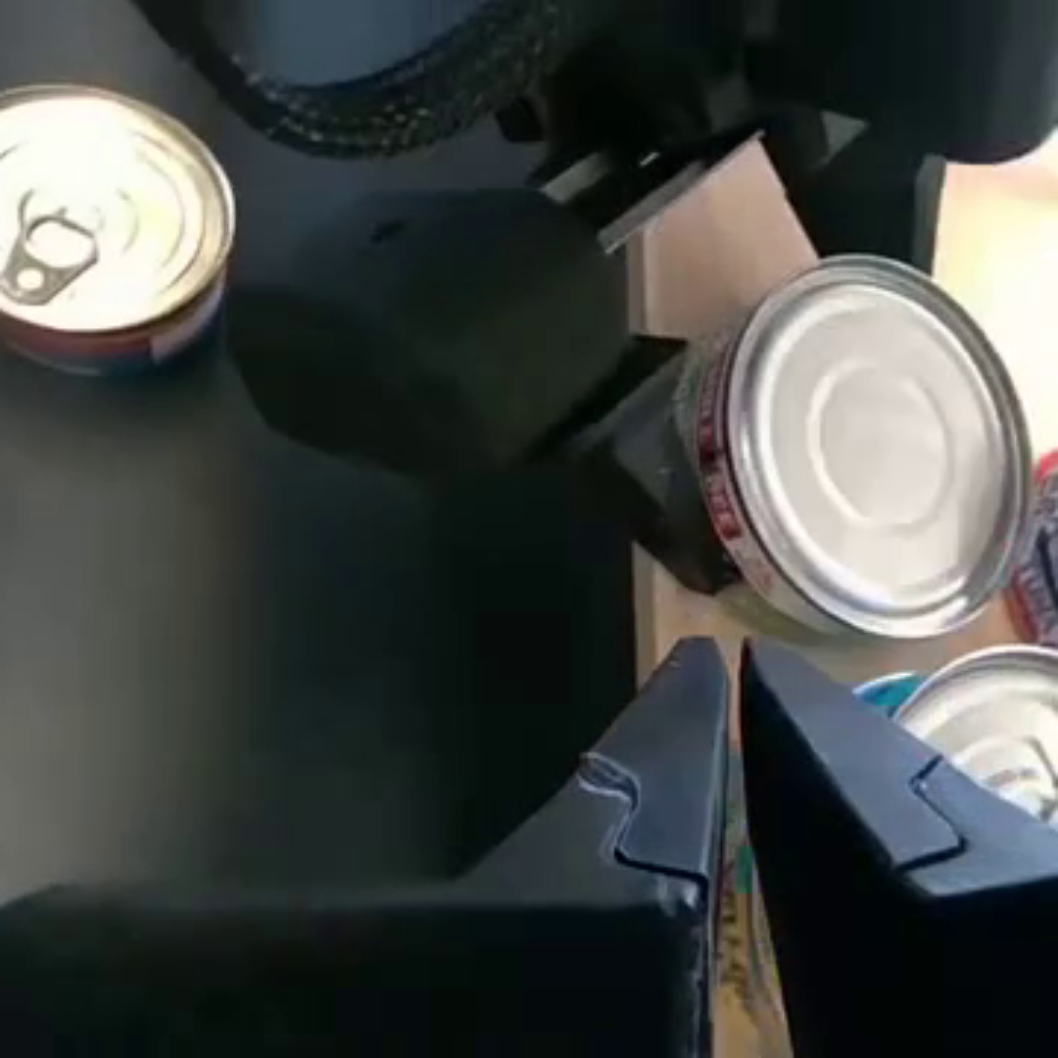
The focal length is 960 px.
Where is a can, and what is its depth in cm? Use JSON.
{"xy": [72, 192], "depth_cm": 29.5}
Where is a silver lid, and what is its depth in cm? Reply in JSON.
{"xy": [877, 415], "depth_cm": 21.1}
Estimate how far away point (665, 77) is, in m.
0.157
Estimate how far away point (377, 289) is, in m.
0.137
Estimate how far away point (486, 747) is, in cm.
33.7
